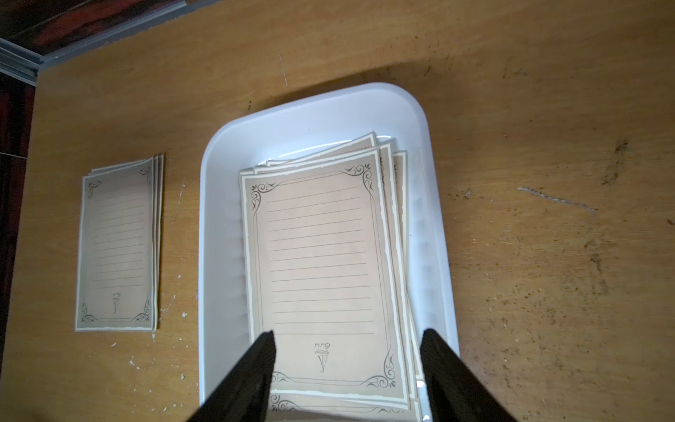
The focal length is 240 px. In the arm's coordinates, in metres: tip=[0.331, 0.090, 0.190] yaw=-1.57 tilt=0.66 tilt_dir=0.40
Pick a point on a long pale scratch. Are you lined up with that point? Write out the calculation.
Long pale scratch: at (555, 199)
Where the gripper would land, going straight down: (388, 282)
Offset right in the picture ≈ 0.160 m
Offset up in the picture ≈ 0.080 m
Picture right, in the arm's axes = (cos(yaw), sin(yaw)) = (cos(-1.57), sin(-1.57)) = (0.001, -1.000)
Picture up, in the arm's axes = (-sin(yaw), cos(yaw)) = (1.000, 0.001)
Move = offset right · picture right + offset up · picture up = 0.160 · (0.001, -1.000) + 0.080 · (1.000, 0.001) = (0.080, -0.160) m
Target = tip + move = (0.331, 0.090) + (0.080, -0.160) = (0.411, -0.070) m
Distance to move = √(0.080² + (-0.160)²) = 0.179 m
Lined up (within 0.02 m)? 0.179 ≥ 0.02, so no
